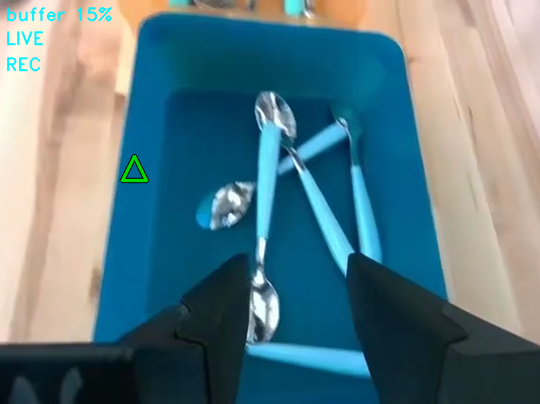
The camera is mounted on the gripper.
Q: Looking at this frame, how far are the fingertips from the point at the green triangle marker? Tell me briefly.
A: It measures 0.154 metres.
